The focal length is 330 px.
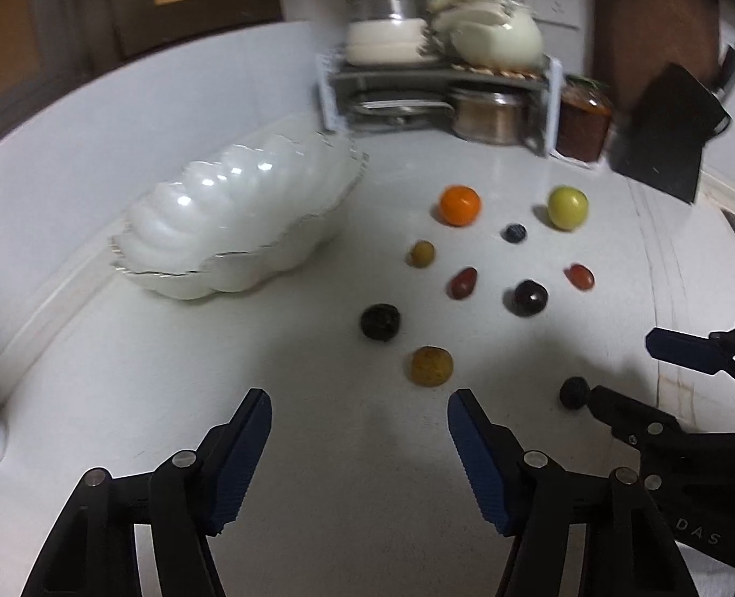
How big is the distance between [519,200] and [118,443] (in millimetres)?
470

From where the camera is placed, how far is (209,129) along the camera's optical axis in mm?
415

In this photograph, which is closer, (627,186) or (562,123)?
(627,186)

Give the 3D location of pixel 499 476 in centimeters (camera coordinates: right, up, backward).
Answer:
(3.2, -4.2, -6.7)

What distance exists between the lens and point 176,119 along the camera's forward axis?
360 millimetres

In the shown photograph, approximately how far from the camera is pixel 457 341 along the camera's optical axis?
228 millimetres

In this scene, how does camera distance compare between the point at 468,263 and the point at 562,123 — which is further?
the point at 562,123

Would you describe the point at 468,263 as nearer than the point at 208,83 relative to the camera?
Yes

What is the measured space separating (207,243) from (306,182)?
0.461 ft

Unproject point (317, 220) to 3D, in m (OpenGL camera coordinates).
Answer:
(-0.037, 0.059, -0.245)

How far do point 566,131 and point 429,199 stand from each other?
29.6cm

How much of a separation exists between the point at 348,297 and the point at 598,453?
0.720 ft

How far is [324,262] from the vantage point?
0.306 m

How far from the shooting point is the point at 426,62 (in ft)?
1.444

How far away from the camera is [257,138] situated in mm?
494

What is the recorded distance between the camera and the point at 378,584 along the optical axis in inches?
4.83

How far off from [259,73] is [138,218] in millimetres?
323

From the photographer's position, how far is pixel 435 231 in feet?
1.057

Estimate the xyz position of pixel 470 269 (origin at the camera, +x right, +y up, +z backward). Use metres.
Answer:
(0.083, 0.023, -0.259)

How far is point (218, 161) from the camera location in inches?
15.71

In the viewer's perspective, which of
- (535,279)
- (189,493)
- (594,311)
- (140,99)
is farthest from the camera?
(140,99)

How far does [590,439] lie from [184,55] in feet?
1.974

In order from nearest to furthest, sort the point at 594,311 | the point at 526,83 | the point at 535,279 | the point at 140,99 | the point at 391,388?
the point at 391,388
the point at 594,311
the point at 535,279
the point at 140,99
the point at 526,83
